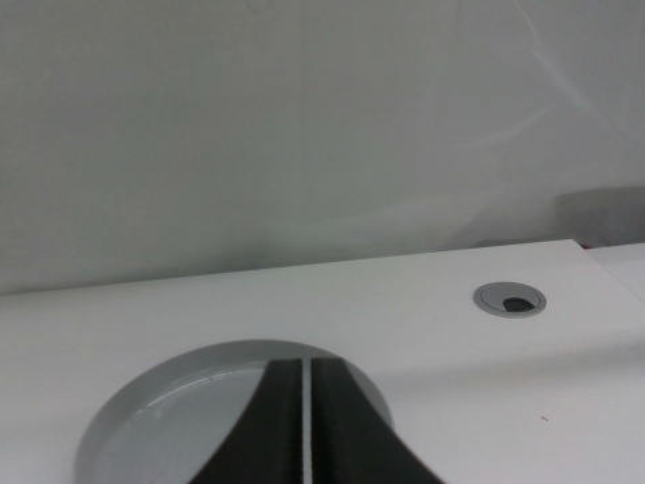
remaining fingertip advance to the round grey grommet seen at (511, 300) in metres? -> around 0.37 meters
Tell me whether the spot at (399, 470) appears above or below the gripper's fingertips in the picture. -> below
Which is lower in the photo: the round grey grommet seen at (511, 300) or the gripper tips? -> the gripper tips
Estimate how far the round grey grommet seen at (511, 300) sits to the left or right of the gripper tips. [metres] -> right by 0.18 meters
